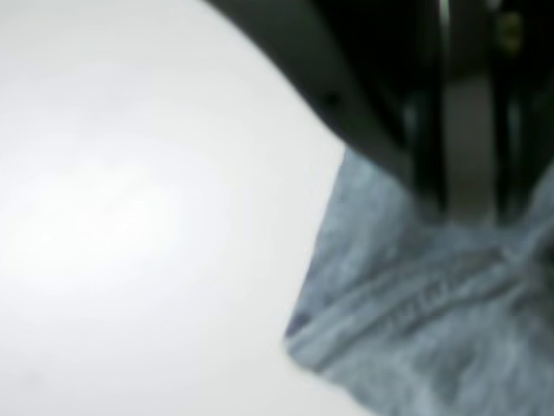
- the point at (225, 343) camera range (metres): 0.193
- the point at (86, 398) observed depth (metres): 0.207
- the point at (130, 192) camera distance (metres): 0.209
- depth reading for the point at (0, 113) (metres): 0.230
